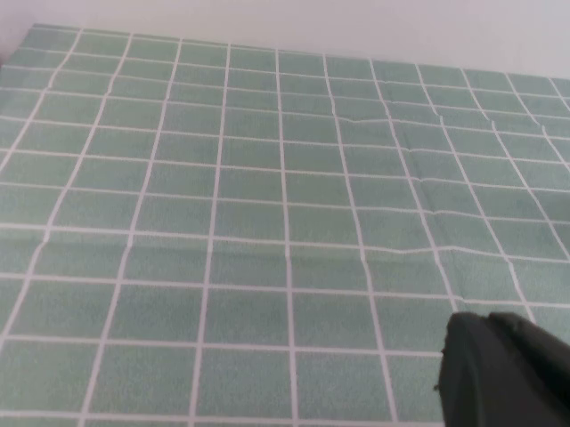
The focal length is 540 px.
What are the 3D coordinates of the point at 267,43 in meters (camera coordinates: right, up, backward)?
(-0.015, 0.229, -0.700)

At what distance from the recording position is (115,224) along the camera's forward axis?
0.426m

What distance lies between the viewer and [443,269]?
1.352ft

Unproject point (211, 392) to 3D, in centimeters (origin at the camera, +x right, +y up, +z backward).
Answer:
(-4.0, -10.2, -31.9)

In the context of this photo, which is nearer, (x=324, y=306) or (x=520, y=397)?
(x=520, y=397)

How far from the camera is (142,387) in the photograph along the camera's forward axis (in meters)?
0.319

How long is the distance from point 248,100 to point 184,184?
0.557ft

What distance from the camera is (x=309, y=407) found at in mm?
316

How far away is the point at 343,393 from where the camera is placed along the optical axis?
325mm

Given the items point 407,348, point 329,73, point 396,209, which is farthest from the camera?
point 329,73

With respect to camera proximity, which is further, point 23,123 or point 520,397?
point 23,123

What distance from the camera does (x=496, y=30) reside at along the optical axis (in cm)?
68.5

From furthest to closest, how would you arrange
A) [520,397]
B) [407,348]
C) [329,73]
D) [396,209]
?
[329,73], [396,209], [407,348], [520,397]

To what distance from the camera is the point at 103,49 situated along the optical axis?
663 millimetres

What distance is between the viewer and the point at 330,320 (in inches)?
14.43

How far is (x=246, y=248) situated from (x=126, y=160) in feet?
0.515

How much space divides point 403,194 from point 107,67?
375mm

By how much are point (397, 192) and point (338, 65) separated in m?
0.270

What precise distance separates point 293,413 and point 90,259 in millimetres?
187

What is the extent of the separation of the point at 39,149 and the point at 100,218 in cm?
11.6

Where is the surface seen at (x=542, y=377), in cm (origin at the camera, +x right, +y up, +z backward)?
(4.3, -2.6, -8.9)

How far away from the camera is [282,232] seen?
1.421 feet

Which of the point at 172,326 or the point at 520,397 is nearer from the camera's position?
the point at 520,397
